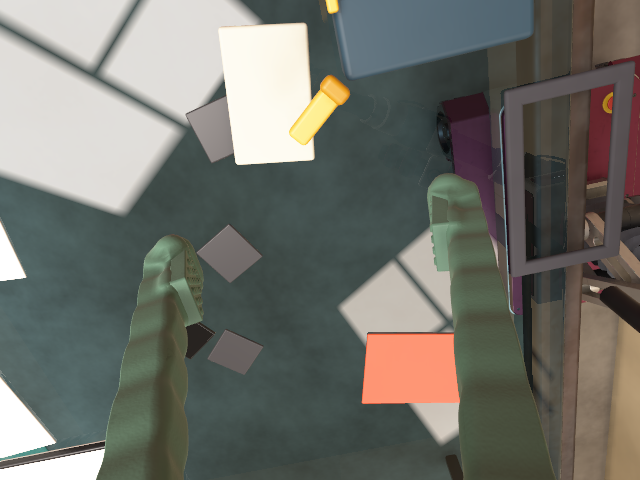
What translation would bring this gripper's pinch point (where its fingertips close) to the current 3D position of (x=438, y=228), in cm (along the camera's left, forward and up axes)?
(-4.2, -4.1, 0.0)

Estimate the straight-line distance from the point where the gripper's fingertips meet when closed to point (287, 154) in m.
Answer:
0.306

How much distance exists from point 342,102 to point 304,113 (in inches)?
1.47

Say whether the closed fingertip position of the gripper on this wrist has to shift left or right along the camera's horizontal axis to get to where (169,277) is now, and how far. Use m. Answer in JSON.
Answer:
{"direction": "left", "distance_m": 0.047}

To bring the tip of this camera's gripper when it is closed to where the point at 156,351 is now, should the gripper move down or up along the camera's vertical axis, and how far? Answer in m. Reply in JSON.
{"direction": "down", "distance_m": 0.032}

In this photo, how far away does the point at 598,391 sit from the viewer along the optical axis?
1672mm

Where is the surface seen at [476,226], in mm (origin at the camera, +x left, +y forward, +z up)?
(-48, 128, 4)

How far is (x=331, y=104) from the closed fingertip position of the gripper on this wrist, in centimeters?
24.8

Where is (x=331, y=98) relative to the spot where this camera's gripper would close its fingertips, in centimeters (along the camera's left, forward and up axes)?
(-1.4, 21.1, 12.8)

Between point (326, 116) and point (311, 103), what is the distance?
18mm

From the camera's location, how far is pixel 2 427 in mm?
626

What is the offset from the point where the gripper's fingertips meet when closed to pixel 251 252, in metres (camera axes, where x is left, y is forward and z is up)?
(0.083, 0.346, -0.020)

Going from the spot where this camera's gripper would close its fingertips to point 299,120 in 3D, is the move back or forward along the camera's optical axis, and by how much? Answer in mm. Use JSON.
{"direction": "forward", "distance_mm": 221}

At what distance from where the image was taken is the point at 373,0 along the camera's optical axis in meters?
0.365

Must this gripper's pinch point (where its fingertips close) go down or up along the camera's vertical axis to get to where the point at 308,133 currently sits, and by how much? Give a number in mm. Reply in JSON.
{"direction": "up", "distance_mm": 99}

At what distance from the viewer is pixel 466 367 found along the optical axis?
78 millimetres

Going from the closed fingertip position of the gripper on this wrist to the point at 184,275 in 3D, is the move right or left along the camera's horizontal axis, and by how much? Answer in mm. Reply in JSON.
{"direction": "left", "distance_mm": 42}

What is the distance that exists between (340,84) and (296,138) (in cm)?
6.4

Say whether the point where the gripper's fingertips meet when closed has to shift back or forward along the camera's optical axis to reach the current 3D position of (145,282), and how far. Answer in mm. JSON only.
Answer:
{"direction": "back", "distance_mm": 30}

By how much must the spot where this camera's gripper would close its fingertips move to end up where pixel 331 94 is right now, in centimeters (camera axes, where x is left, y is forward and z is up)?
(-1.4, 20.7, 13.0)
